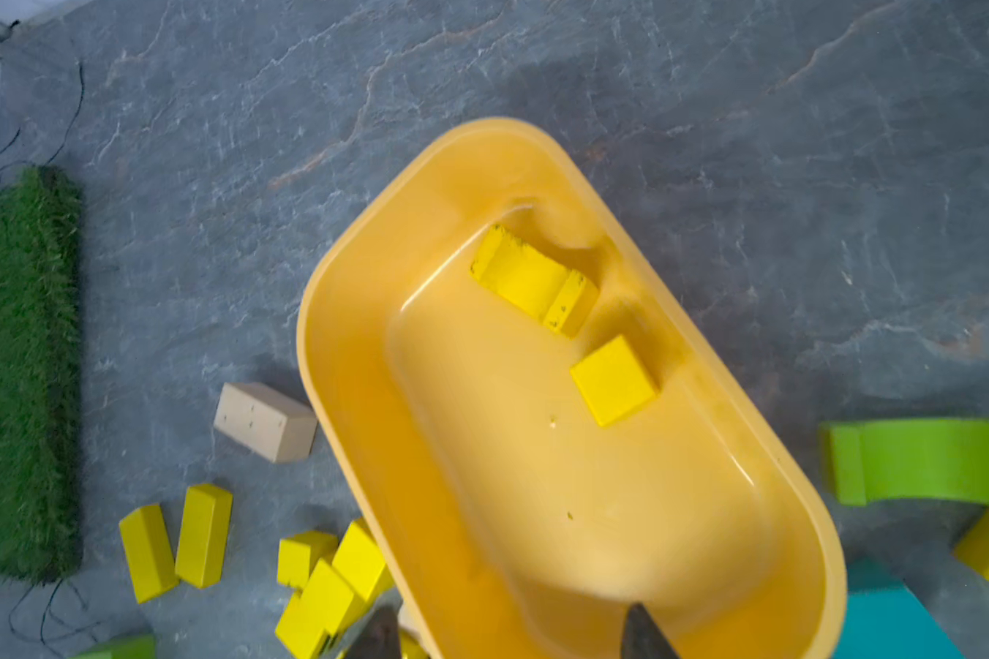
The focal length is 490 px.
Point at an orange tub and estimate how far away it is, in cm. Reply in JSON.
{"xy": [538, 518], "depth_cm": 26.2}
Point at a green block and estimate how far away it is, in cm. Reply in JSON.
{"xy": [952, 459], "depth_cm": 19.0}
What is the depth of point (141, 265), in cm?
40.5
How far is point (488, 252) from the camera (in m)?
0.250
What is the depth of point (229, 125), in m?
0.372
